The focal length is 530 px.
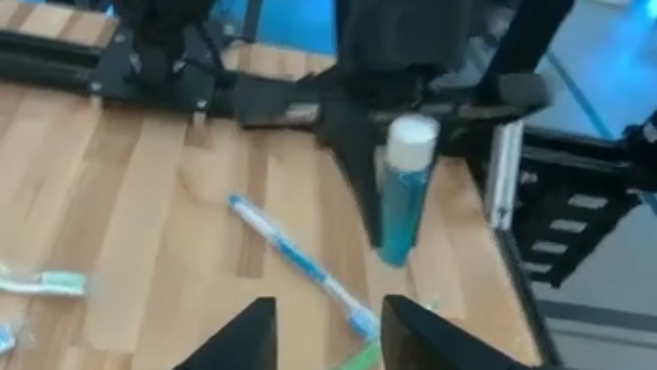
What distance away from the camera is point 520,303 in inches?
18.94

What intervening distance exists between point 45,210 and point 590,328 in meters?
1.676

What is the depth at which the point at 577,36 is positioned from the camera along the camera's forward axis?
356.6 cm

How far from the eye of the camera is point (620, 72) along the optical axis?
3241 mm

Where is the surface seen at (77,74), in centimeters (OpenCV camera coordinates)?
(-26.2, -11.6, 54.1)

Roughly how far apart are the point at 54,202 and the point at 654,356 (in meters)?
1.790

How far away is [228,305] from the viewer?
39.8 cm

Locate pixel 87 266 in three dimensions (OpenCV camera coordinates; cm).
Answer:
(-18.5, 6.2, 39.0)

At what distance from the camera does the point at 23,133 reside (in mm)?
480

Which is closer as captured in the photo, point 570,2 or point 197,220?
point 197,220

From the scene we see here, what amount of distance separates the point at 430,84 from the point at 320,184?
0.773 ft

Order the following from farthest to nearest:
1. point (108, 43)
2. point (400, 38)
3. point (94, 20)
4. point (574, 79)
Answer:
point (574, 79) → point (94, 20) → point (108, 43) → point (400, 38)

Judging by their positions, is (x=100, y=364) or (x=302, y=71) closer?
(x=100, y=364)

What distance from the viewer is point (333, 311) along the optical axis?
0.419 metres

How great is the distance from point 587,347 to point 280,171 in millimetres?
1434

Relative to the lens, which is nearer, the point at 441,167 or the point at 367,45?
the point at 367,45

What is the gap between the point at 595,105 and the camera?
9.290 feet

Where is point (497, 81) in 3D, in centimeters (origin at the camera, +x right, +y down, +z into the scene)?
(9.6, -5.9, 31.5)

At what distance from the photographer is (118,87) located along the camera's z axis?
0.531 meters

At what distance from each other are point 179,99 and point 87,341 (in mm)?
279

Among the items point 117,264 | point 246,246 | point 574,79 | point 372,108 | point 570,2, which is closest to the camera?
point 372,108

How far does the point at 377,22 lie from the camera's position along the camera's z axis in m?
0.259

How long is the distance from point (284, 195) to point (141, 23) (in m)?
0.210
